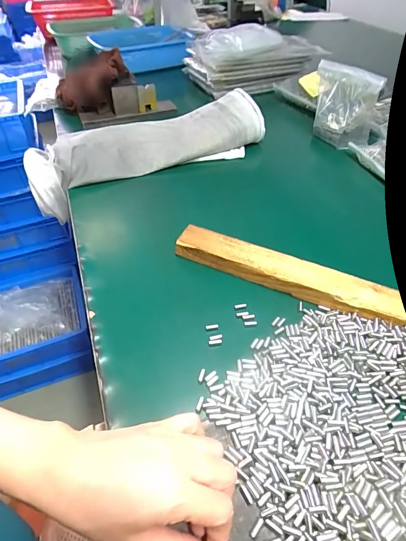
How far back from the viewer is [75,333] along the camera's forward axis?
1.008m

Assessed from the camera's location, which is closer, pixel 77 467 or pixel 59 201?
pixel 77 467

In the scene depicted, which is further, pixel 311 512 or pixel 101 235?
pixel 101 235

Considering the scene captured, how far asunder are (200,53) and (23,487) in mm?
916

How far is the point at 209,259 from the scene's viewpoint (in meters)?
0.429

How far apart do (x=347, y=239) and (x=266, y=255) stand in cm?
34.5

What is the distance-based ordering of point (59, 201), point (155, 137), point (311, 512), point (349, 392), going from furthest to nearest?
point (155, 137)
point (59, 201)
point (349, 392)
point (311, 512)

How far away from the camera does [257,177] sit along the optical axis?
2.449ft

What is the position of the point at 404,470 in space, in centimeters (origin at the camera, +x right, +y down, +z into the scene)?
(15.0, 14.8, 26.2)

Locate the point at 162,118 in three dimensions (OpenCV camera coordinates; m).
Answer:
(-0.084, -0.318, 0.737)

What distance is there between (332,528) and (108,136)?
633 mm

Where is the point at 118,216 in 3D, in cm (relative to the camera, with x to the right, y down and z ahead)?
(-13.8, -8.9, 57.9)

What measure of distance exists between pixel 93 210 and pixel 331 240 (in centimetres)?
45.6

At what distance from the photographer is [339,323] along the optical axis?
1.166ft

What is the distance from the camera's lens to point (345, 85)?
608 mm

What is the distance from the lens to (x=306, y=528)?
0.241 metres

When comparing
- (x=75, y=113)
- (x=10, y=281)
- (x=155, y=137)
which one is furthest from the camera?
(x=10, y=281)

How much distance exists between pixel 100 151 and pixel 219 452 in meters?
0.498

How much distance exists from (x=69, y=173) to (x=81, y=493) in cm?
47.0

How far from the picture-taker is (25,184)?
0.967 m

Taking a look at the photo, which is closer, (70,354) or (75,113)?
(75,113)

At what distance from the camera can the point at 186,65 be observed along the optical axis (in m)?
0.887

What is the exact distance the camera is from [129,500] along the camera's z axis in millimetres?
203
